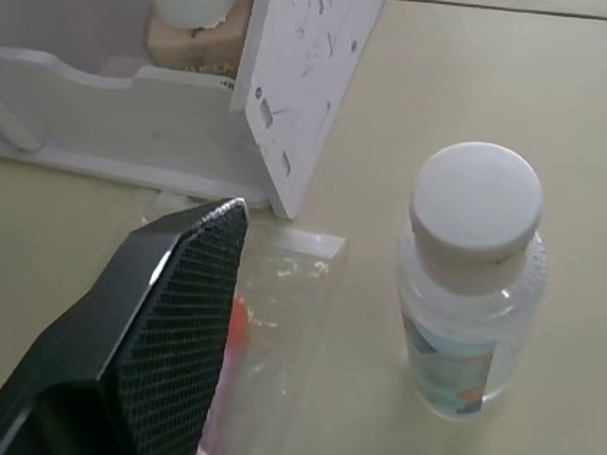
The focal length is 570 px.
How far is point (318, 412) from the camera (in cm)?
17.0
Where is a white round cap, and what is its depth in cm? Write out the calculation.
Pixel: (477, 200)
Edges: (416, 182), (538, 222)
Size in the image = √((538 − 416)² + (222 − 182)²) = 128 px
True size ≈ 2.3 cm
Depth = focal length × true size / size in the image = 570 × 2.3 / 128 = 10.2 cm
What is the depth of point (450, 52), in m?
0.25
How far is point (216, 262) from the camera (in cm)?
8.7
